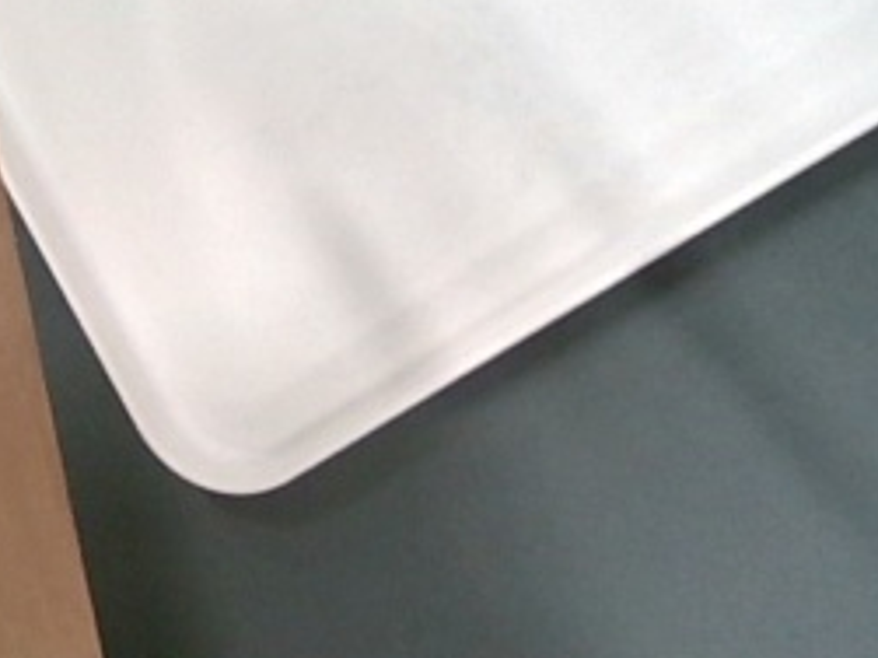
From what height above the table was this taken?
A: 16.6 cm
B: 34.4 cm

B

